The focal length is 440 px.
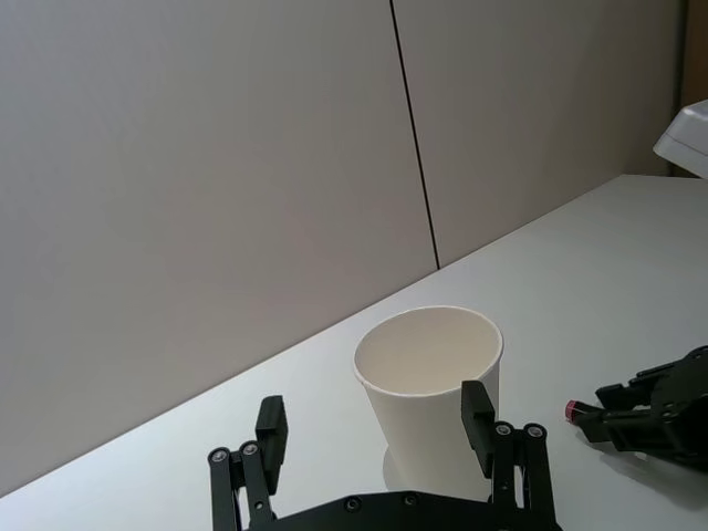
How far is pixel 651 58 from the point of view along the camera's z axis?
2.300 ft

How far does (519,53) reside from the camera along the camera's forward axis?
1.821ft

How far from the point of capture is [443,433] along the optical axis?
0.22 meters

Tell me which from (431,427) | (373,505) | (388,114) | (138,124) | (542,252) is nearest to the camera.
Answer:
(373,505)

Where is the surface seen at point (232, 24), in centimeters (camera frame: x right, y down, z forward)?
(-10.8, -20.5, 37.9)

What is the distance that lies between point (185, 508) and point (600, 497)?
11.23 inches

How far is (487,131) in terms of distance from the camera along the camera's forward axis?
1.841 ft

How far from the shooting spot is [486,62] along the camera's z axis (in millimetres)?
532

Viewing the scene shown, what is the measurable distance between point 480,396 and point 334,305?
1.137ft

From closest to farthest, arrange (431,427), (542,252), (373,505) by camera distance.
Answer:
(373,505) → (431,427) → (542,252)

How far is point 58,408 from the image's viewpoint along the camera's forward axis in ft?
1.23

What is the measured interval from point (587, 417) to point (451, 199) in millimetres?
331

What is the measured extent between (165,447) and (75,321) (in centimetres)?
13.4

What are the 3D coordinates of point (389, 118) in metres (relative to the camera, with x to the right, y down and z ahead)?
(0.038, -0.155, 0.483)

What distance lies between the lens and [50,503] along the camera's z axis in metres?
0.35

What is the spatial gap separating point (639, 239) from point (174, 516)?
1.894 feet

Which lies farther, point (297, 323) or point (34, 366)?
point (297, 323)

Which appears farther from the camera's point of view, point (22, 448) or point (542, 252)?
point (542, 252)

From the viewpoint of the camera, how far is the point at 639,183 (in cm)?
69.9

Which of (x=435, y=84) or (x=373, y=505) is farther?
(x=435, y=84)

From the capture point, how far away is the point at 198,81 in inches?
14.78

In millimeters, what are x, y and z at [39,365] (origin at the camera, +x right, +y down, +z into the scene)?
(-265, 90, 361)

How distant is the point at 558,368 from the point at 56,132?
0.45 meters
